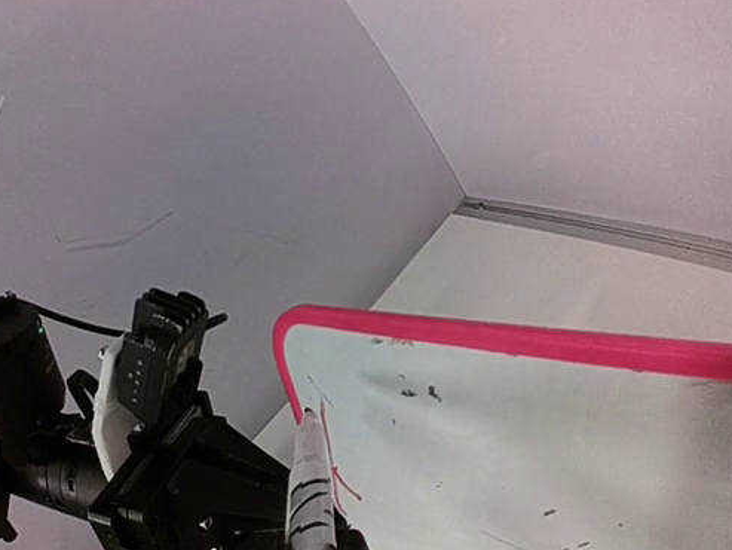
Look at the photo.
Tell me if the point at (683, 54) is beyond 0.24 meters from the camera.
yes
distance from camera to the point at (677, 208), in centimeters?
45.7 centimeters or so.
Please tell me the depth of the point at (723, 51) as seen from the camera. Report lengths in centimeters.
About 30.2 centimeters.
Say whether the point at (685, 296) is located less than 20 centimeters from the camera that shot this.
no
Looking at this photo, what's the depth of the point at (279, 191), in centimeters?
Looks like 56.1 centimeters.
